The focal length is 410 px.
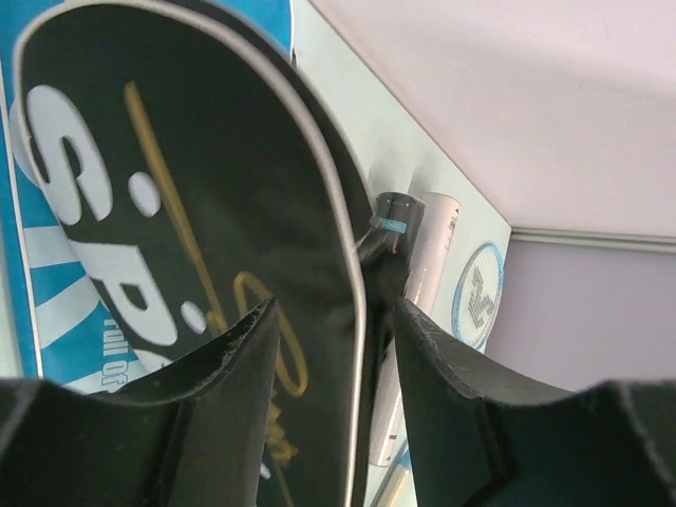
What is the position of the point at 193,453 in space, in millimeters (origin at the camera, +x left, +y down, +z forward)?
(23, 31, 64)

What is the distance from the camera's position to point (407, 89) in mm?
566

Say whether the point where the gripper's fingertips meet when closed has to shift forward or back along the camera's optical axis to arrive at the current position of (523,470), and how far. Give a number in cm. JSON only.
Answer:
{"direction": "back", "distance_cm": 9.5}

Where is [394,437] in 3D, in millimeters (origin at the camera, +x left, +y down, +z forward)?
(-72, 248, 563)

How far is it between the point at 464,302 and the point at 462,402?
0.777 m

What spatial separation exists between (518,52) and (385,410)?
463 mm

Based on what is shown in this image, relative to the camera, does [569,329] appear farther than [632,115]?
Yes

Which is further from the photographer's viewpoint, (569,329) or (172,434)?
(569,329)

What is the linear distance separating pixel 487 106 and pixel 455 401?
1.834ft

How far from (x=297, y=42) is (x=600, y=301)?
811 millimetres

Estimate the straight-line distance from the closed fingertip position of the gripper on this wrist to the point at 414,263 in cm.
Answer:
44.6

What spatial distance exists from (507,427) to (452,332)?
788mm

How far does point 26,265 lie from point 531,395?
1.059ft

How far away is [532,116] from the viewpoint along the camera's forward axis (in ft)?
1.801

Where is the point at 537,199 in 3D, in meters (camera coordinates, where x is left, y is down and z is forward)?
(-0.382, -0.113, 0.802)

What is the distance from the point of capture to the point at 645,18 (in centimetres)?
36.4

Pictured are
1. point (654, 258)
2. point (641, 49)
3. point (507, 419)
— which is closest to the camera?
point (507, 419)

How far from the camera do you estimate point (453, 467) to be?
0.247 feet

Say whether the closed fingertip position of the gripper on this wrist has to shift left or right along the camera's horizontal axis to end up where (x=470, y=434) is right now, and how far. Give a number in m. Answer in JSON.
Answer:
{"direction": "right", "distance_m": 0.022}

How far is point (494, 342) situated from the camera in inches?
38.71

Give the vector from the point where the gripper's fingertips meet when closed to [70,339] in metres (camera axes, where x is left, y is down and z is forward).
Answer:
(0.198, 0.043, 0.152)

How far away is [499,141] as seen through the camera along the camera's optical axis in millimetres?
632

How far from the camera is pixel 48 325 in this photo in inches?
11.37

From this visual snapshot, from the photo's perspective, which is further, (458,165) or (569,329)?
(569,329)

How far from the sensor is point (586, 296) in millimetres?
896

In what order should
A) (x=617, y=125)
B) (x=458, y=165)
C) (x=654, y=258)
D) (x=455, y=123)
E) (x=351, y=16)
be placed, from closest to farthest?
(x=351, y=16), (x=617, y=125), (x=455, y=123), (x=458, y=165), (x=654, y=258)

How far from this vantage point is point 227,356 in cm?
9.2
